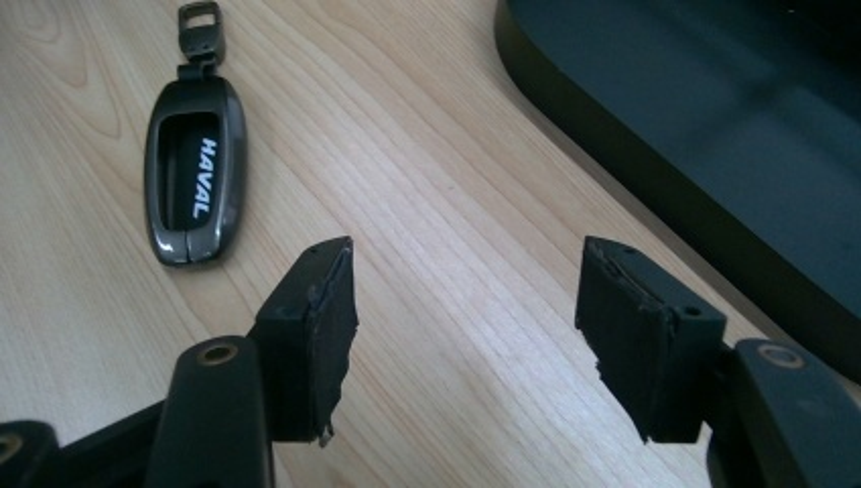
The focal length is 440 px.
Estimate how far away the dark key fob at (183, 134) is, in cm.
18.1
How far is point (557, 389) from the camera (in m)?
0.164
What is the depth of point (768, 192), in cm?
19.6
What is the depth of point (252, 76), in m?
0.220
